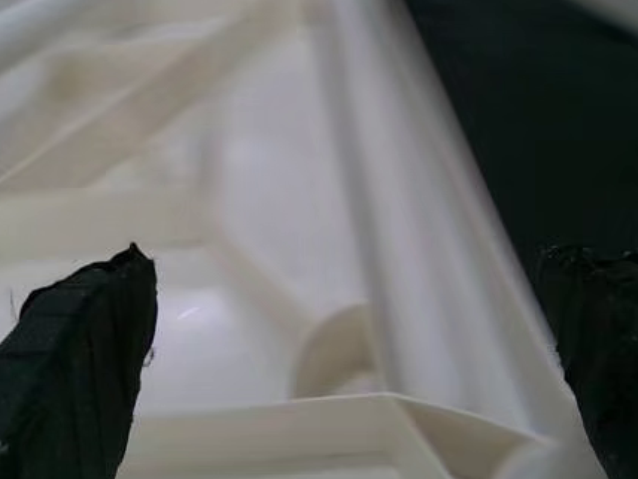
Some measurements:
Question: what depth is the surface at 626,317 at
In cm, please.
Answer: 7.9

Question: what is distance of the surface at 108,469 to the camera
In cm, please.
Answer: 8.2

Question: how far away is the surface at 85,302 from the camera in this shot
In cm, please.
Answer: 7.8

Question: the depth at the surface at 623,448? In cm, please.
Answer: 8.1

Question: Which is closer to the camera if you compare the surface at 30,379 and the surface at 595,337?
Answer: surface at 30,379

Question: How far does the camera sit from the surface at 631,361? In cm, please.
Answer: 7.8

